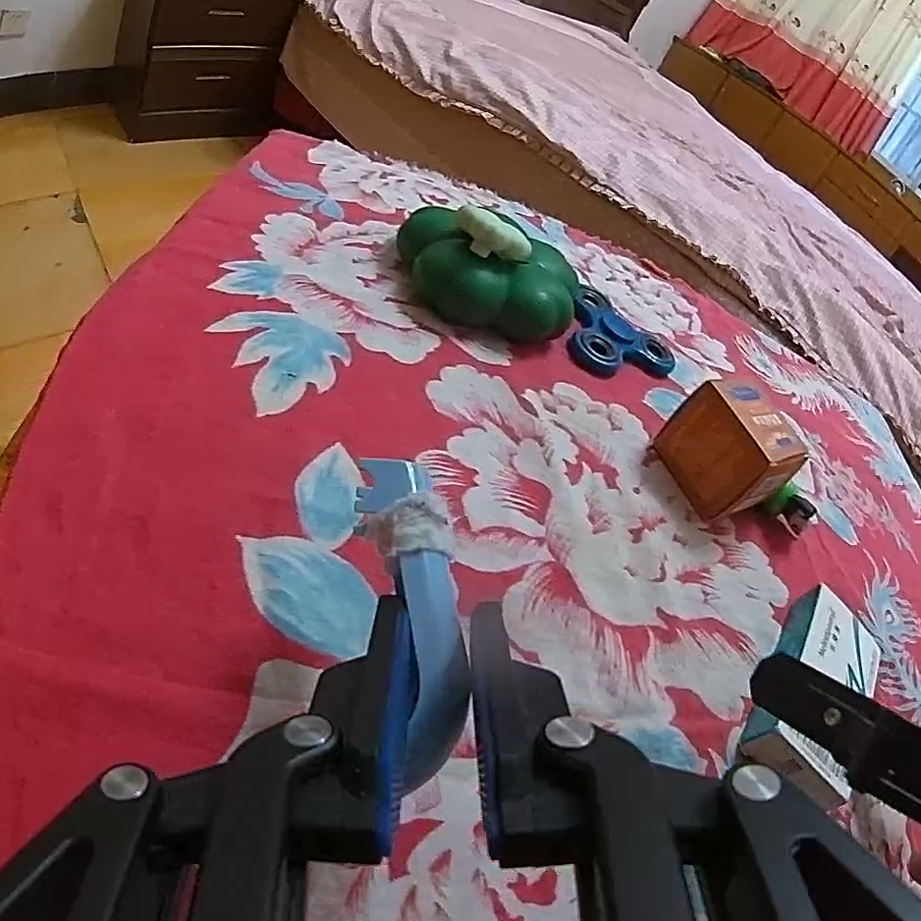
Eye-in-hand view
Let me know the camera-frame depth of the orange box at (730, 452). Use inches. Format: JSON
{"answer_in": 9.2}
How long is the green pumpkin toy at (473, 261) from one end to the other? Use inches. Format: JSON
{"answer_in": 3.5}
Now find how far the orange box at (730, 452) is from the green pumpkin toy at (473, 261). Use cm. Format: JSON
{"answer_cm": 13.9}
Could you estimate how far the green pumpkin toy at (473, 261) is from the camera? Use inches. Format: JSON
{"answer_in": 10.2}
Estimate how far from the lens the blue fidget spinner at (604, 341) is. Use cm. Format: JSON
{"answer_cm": 30.1}
